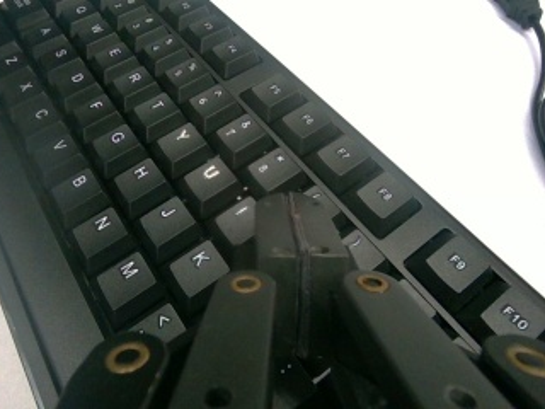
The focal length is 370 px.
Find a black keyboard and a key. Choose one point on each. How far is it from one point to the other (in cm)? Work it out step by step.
Black keyboard: at (126, 120), depth ≈ 14.1 cm
Key: at (169, 230), depth ≈ 11.3 cm
Offset across the image ≈ 4.6 cm
Depth offset = 14.1 − 11.3 = 2.8 cm
Distance = √(offset across the image² + depth offset²) = √(4.6² + 2.8²) = 5.4 cm
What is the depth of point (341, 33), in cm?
18.8
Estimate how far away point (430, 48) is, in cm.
18.2
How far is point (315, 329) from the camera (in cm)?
7.5
